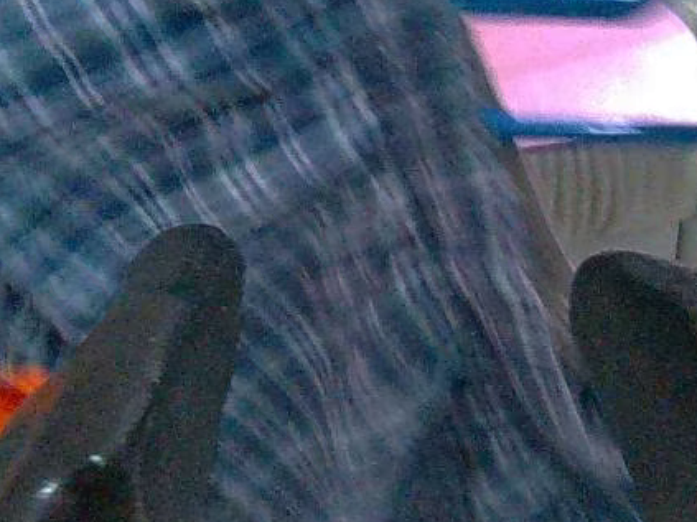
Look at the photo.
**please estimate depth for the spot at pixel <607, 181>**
Around 74cm.

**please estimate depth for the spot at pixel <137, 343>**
Around 7cm.

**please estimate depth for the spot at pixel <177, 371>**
Around 7cm.

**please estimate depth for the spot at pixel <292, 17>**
Around 13cm.

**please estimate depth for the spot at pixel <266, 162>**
Around 14cm.

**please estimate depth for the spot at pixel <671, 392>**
Around 7cm.

